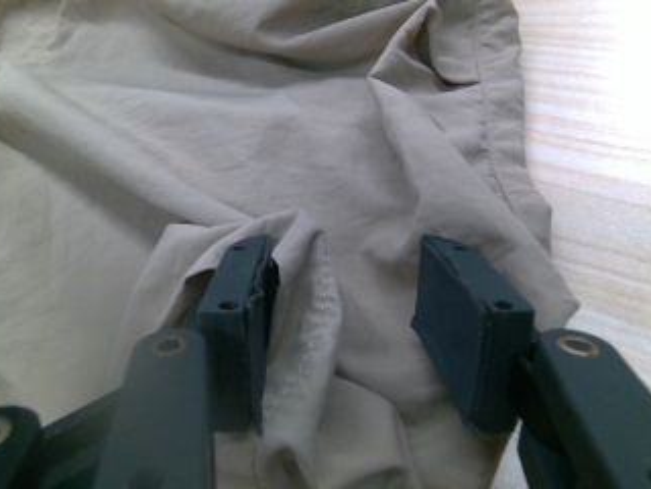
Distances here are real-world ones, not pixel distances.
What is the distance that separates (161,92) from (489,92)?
5.32 inches

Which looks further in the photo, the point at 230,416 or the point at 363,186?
the point at 363,186

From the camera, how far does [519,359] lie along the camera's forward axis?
73 mm

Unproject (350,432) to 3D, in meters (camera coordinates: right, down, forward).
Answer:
(0.005, 0.038, 0.090)

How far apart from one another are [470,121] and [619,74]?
0.215 feet

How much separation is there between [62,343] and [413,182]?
118 millimetres

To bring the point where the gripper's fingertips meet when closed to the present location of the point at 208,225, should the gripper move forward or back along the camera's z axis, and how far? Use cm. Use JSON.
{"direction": "forward", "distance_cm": 3.7}

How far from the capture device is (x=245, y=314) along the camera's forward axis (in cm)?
7.4

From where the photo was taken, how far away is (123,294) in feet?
0.475

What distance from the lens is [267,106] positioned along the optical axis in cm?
17.7

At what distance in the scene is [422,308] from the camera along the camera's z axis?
3.93 inches

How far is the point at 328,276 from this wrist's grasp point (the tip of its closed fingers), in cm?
0.4

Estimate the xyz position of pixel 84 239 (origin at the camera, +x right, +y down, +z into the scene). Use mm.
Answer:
(-91, -2, 163)

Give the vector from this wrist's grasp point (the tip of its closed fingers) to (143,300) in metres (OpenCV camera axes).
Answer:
(-0.058, 0.010, 0.016)

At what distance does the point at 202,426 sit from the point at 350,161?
4.49 inches

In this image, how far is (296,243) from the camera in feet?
0.380

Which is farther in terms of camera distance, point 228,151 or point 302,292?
point 228,151

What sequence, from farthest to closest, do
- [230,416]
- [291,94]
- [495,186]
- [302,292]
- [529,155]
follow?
1. [291,94]
2. [529,155]
3. [495,186]
4. [302,292]
5. [230,416]

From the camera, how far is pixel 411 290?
4.53 inches

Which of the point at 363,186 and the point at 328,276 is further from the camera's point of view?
the point at 363,186

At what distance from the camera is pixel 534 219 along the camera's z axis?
0.130 metres

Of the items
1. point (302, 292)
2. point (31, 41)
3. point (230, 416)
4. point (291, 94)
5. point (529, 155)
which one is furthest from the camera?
point (31, 41)

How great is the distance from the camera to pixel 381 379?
9.7 centimetres

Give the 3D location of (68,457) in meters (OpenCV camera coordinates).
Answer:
(-0.036, 0.030, 0.061)

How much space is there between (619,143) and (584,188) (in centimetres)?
2.4

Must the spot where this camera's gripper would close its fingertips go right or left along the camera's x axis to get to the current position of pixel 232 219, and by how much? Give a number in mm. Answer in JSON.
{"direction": "left", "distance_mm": 35}
